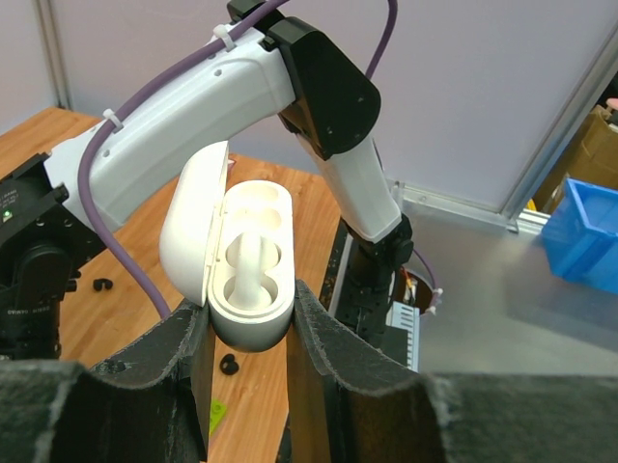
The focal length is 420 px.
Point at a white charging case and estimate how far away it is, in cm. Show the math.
Position in the image: (227, 235)
Endpoints: (159, 246), (293, 246)
Apparent size = 293 − 159 = 134 px
Physical size ≈ 3.8 cm
Depth = focal length × physical size ÷ apparent size = 420 × 3.8 ÷ 134 = 11.9 cm
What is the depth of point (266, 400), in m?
0.491
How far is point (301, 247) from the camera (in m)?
0.698
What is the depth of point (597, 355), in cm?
59.0
